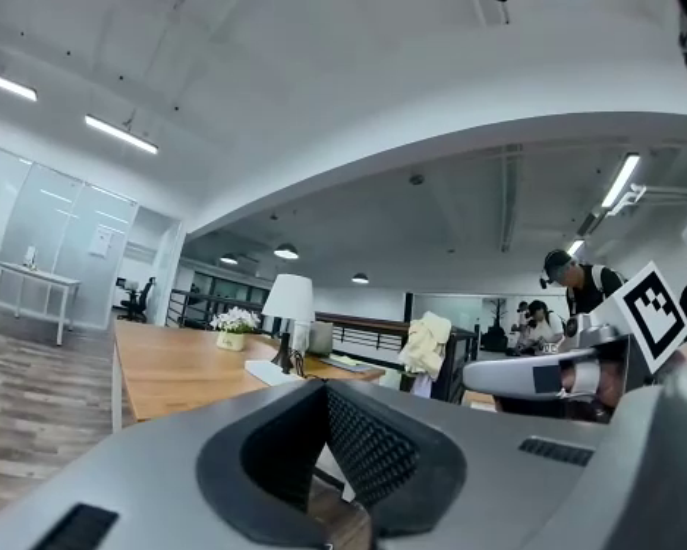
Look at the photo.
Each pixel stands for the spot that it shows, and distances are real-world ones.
How far is the point at <432, 345> from the point at <276, 157>? Use a full sentence. -> The vector from the point at <432, 345> to the point at <276, 157> has a length of 2.55 m.
The point at <160, 292> and the point at <301, 182>: which one is nearer to the camera? Use a full sentence. -> Between the point at <301, 182> and the point at <160, 292>, the nearer to the camera turns out to be the point at <301, 182>.
The point at <182, 143> closer than the point at <276, 157>? -> no
What distance separates the point at <432, 345> from the camera? Use a full sentence. -> The camera sees the point at <432, 345> at a depth of 0.95 m.
Which of the point at <123, 277> and the point at <318, 109> is at the front, depth-wise? Use a full sentence. -> Comparing how far the point at <123, 277> and the point at <318, 109> are from the camera, the nearer is the point at <318, 109>.
how far is it the point at <301, 182> to the point at <160, 292>
Use a full sentence. -> distance from the point at <301, 182> to the point at <160, 292> is roughly 3.68 m
